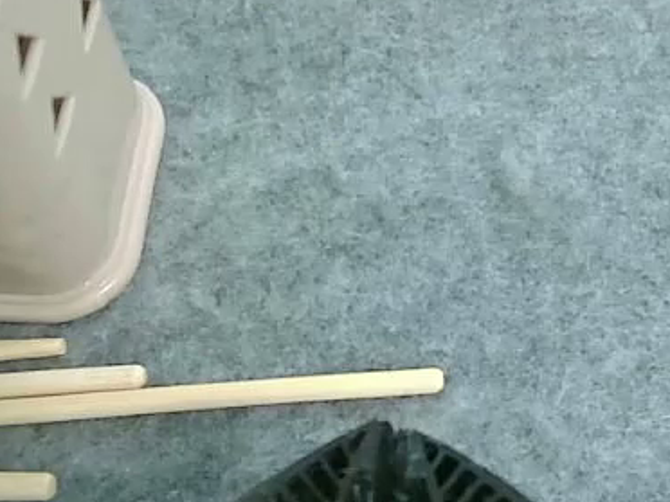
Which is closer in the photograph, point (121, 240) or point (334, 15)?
point (121, 240)

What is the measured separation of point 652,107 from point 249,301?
0.12 meters

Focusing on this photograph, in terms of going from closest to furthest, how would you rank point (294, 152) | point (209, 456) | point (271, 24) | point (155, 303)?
1. point (209, 456)
2. point (155, 303)
3. point (294, 152)
4. point (271, 24)

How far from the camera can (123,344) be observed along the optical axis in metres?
0.19

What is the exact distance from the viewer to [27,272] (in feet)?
0.60

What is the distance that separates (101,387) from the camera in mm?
183

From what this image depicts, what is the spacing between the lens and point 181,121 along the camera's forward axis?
224mm

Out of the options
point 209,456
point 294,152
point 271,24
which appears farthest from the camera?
point 271,24

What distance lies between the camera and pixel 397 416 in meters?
0.18

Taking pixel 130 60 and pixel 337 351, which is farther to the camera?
pixel 130 60

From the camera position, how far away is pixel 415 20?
0.24 metres

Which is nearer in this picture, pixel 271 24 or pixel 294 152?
pixel 294 152

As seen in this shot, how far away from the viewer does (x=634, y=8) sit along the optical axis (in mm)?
239

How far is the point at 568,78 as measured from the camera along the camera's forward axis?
0.740 feet

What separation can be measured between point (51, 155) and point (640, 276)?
132mm

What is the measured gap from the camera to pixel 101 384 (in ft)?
0.60

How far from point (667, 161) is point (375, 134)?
0.257 ft

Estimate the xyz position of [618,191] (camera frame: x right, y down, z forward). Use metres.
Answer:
(0.073, -0.016, 0.204)

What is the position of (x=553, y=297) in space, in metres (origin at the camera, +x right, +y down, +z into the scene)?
(0.052, 0.011, 0.190)

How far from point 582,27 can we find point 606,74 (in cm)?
1.9

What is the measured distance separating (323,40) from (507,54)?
52 mm

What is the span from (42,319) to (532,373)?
11.1 cm

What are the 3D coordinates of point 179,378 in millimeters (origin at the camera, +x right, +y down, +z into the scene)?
(-34, 28, 186)
